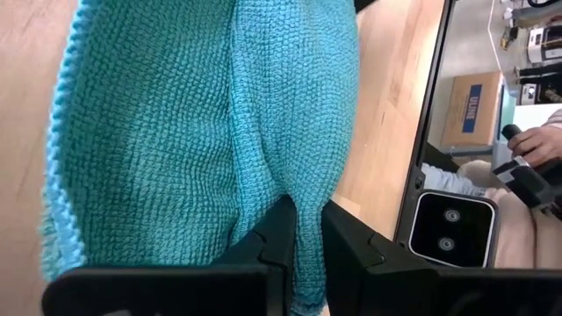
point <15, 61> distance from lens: 6.6cm
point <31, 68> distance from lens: 6.8cm
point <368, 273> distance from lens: 5.6cm
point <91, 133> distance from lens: 8.0cm
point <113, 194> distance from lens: 8.5cm
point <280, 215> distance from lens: 8.6cm
